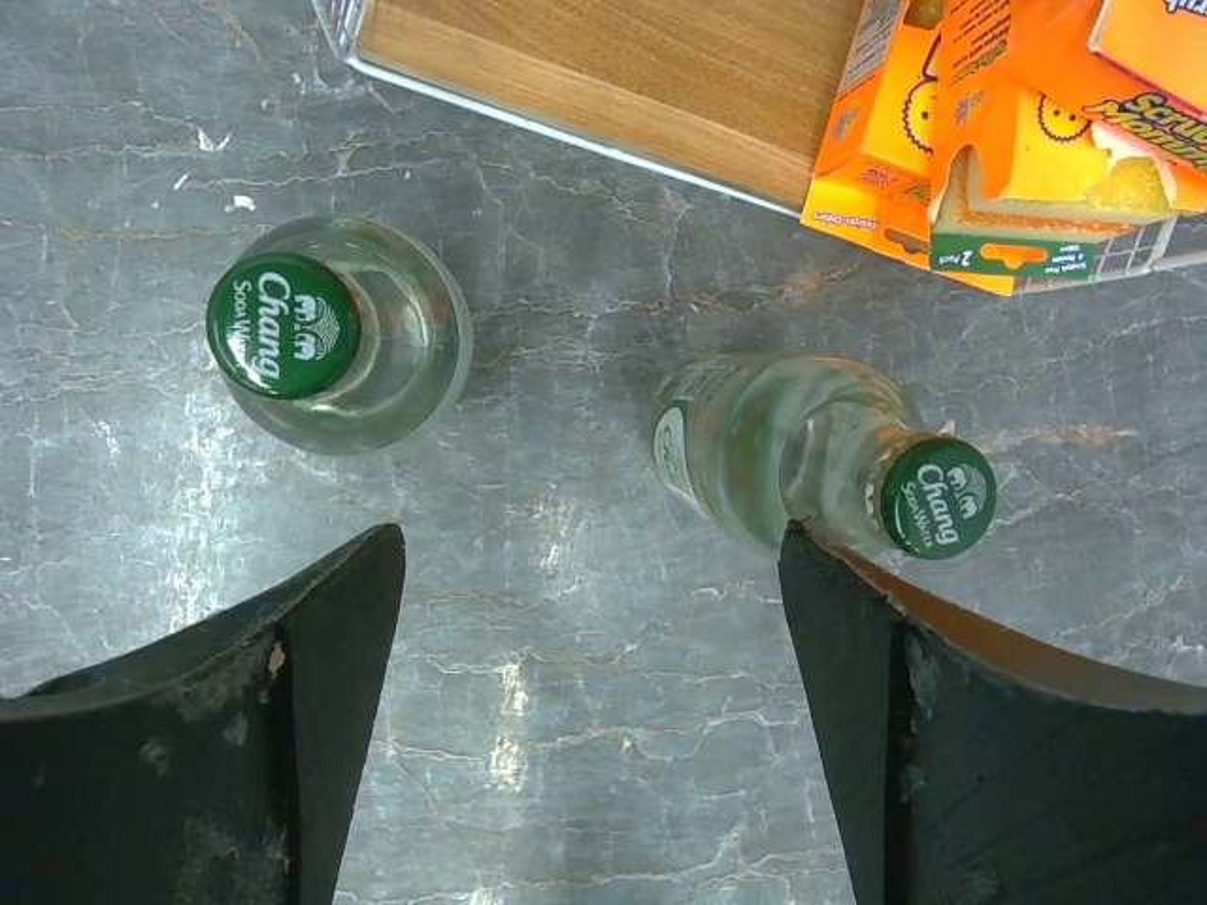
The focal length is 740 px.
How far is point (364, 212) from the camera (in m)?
0.289
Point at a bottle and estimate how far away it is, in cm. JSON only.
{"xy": [336, 321], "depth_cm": 13.3}
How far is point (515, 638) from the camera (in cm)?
32.0
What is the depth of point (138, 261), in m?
0.279
